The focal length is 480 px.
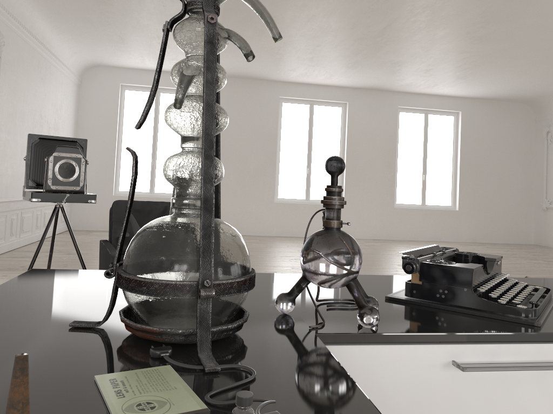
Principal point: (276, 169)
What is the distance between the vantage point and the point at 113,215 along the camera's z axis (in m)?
4.38

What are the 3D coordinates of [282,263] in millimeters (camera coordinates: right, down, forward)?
(96, 1462, 7376)

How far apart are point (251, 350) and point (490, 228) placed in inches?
525

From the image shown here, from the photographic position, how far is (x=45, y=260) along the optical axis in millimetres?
6584

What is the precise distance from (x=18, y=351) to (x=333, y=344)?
486mm

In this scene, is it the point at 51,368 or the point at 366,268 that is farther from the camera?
the point at 366,268

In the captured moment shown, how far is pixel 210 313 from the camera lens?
0.68m

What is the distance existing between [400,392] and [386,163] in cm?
1173

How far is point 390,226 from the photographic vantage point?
12.2 meters

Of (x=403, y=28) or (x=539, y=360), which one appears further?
(x=403, y=28)

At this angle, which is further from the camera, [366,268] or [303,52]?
[303,52]

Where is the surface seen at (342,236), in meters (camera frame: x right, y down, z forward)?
(0.12, 0.13, 0.89)

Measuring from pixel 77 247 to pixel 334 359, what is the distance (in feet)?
12.9

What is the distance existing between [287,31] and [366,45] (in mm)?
1536

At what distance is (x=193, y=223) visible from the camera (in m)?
0.74

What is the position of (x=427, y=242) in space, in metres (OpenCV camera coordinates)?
(3.78, 1.84, 11.97)

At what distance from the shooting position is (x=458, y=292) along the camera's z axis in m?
1.03

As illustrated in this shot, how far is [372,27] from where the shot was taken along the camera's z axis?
7.67m

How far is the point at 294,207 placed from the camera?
11797 mm

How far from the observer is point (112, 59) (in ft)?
34.2

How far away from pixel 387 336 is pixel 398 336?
20 millimetres

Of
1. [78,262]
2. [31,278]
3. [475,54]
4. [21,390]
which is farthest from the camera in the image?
[475,54]

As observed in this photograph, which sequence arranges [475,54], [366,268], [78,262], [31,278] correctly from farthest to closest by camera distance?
1. [475,54]
2. [366,268]
3. [78,262]
4. [31,278]
